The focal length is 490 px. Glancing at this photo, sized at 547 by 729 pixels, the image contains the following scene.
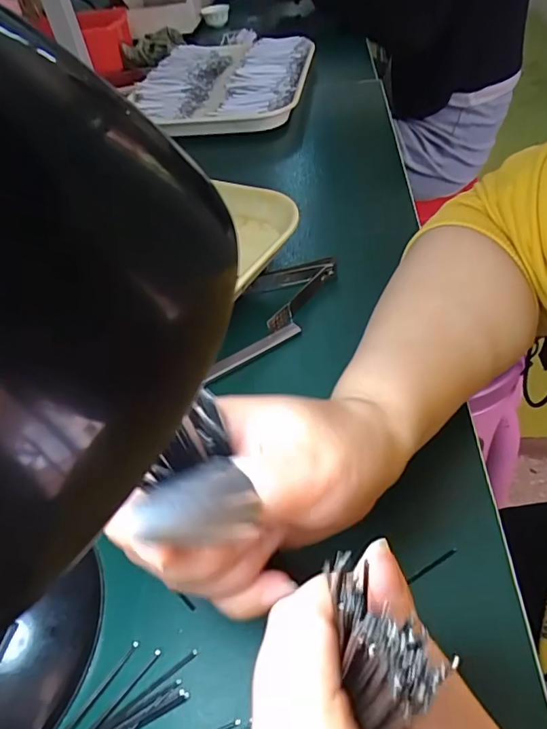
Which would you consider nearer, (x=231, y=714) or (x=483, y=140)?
(x=231, y=714)

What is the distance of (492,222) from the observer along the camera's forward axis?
0.892 ft

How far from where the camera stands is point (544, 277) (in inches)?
10.21

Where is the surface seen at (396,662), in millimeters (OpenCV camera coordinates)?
(26, 64, 104)

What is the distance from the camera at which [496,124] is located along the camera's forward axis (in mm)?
926

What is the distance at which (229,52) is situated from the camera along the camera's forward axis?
752 mm

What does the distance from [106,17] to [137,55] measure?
98 millimetres

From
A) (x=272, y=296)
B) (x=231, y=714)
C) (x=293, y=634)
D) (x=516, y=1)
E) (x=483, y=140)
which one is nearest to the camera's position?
(x=293, y=634)

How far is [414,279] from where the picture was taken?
265 millimetres

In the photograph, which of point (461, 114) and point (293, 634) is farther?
point (461, 114)

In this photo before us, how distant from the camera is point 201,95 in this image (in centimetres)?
66.0

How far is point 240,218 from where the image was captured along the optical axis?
0.397 meters

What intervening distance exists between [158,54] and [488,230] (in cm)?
73.8

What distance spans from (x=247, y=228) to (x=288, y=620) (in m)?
0.313

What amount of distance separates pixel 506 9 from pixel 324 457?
1.010 metres

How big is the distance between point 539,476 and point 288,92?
945mm

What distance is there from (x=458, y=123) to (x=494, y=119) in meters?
0.068

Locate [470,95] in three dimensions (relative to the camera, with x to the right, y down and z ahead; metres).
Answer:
(0.350, -0.477, 0.860)

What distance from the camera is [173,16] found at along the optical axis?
2.994 ft

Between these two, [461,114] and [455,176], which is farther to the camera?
[455,176]

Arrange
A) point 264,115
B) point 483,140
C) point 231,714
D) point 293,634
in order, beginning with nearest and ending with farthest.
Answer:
point 293,634
point 231,714
point 264,115
point 483,140

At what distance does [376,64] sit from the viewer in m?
0.886

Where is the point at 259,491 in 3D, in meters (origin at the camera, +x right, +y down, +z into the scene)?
(-0.004, 0.037, 0.139)
